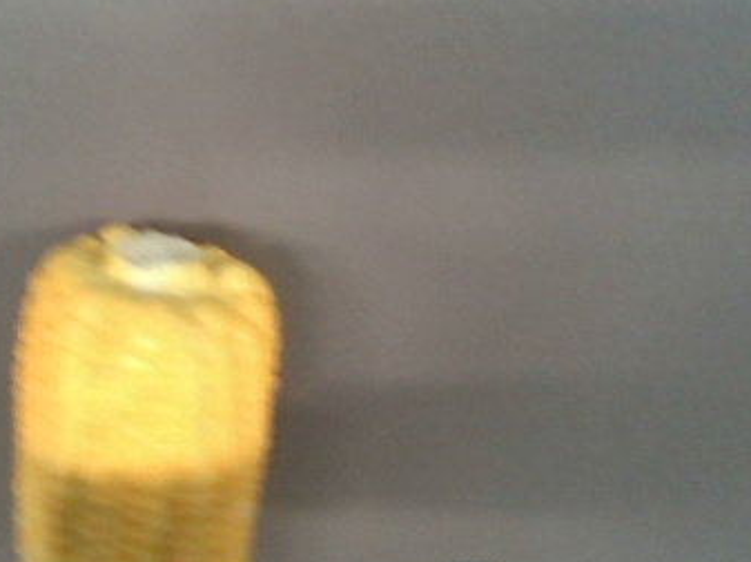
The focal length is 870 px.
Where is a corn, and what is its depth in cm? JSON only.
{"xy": [150, 333], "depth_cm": 15.3}
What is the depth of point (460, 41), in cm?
17.2
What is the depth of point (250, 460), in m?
0.172
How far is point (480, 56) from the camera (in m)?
0.173
